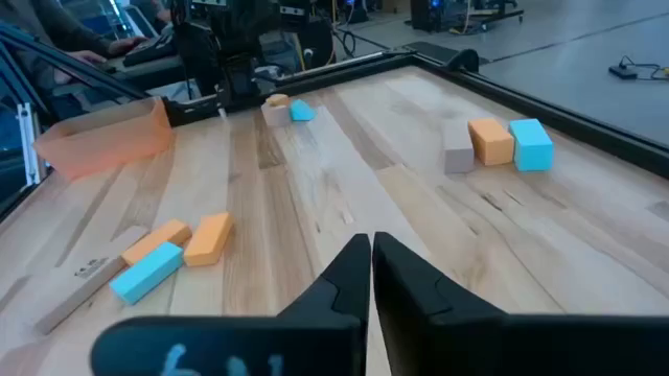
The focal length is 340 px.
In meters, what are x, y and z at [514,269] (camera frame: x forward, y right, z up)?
(0.252, 0.132, -0.060)

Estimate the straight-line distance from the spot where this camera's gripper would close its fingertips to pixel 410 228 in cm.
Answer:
20.9

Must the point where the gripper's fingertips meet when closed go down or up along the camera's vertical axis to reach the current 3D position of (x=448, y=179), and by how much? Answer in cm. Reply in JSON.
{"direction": "up", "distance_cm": 3.1}

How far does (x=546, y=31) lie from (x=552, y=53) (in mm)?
819

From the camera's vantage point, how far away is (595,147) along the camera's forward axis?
1.182 ft

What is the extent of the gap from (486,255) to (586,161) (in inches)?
6.98

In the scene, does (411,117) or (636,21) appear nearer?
(411,117)

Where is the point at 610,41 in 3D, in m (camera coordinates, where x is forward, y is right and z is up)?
(3.288, 2.679, 1.467)

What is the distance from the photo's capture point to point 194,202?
1.378 ft

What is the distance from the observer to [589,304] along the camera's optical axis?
21.9cm

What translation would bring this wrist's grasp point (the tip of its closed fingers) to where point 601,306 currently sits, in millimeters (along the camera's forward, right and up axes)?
(107, 160, -57)

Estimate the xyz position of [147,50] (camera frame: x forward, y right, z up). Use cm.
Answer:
(104.9, -59.5, 43.8)

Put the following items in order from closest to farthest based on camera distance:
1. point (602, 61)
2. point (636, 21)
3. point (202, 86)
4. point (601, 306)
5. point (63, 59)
point (601, 306), point (63, 59), point (202, 86), point (602, 61), point (636, 21)

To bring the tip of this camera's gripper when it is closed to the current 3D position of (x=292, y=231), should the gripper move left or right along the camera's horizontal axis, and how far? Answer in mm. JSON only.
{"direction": "left", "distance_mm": 56}

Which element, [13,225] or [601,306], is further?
[13,225]

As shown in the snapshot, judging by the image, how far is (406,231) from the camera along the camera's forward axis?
30.8cm

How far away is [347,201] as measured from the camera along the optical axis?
0.36 m

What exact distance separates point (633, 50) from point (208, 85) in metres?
3.73

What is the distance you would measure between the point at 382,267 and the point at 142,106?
0.69 meters

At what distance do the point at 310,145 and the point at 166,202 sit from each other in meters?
0.21

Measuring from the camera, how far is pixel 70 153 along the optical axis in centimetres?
53.2

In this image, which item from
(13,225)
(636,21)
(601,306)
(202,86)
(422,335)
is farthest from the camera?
(636,21)

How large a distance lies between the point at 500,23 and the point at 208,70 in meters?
4.86

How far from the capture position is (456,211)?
0.32 m

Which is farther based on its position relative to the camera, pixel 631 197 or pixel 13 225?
pixel 13 225

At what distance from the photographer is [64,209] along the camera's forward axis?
0.47 meters

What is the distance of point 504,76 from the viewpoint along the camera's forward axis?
3064mm
